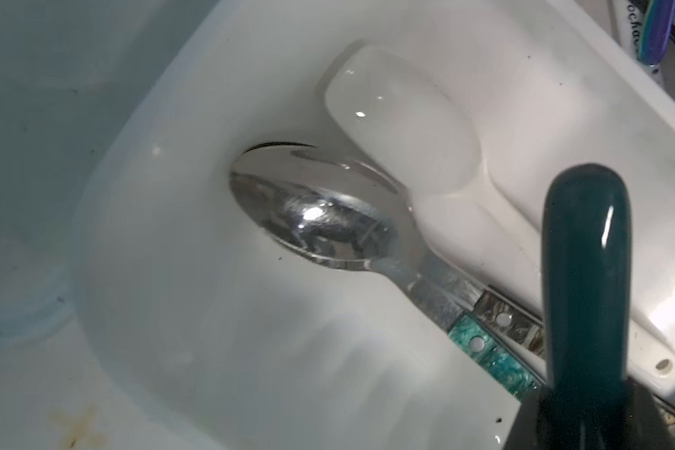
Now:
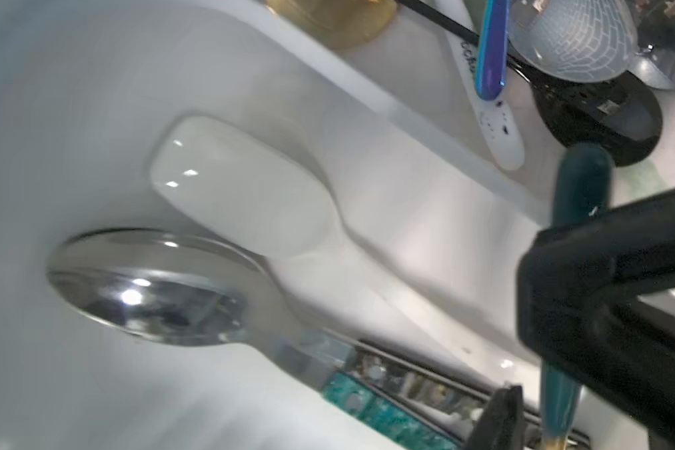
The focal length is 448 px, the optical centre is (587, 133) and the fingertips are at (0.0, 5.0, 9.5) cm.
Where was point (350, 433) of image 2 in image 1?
[464, 376]
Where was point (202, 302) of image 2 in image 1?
[363, 226]
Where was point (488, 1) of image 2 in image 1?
out of view
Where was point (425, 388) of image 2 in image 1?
[546, 342]
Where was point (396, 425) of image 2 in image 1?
[513, 374]
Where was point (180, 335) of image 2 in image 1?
[341, 254]
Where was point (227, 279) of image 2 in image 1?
[384, 208]
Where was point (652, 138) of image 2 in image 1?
out of view
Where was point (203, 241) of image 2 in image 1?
[365, 168]
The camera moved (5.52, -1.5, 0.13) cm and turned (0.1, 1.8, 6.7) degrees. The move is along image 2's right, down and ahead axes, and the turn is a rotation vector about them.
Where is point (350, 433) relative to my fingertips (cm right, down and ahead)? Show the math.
In image 1: (464, 376)
Lens distortion: small
With the camera's turn undone = (464, 376) rotated by (-0.1, -1.8, -6.7) degrees = (478, 393)
Parallax in x = 478 - 350 = 128 px
Pixels from centre = 478 - 587 = -109 px
Depth = (focal length * move right - pixels from centre * move ahead) / parallax = (448 * 5.52 - (-109) * 0.13) / 128 = (2472.96 - (-14.17)) / 128 = 2487.13 / 128 = 19.4 cm
Right of the camera ≈ -10.3 cm
Down from the camera ≈ 12.1 cm
From the fingertips = (right, down, depth) - fingertips = (-10.3, 12.1, 19.4) - (0.0, 5.0, 9.5) = (-10.3, 7.1, 9.9) cm
Between the fingers? no
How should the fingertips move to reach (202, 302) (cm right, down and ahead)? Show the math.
In image 1: (363, 226)
Lens distortion: small
With the camera's turn undone = (363, 226) rotated by (-0.1, -1.8, -6.7) degrees = (358, 255)
Parallax in x = 358 - 202 = 156 px
Pixels from centre = 358 - 587 = -229 px
Depth = (focal length * move right - pixels from centre * move ahead) / parallax = (448 * 5.52 - (-229) * 0.13) / 156 = (2472.96 - (-29.77)) / 156 = 2502.73 / 156 = 16.0 cm
Right of the camera ≈ -13.8 cm
Down from the camera ≈ 5.6 cm
From the fingertips = (right, down, depth) - fingertips = (-13.8, 5.6, 16.0) - (0.0, 5.0, 9.5) = (-13.8, 0.6, 6.5) cm
Between the fingers? no
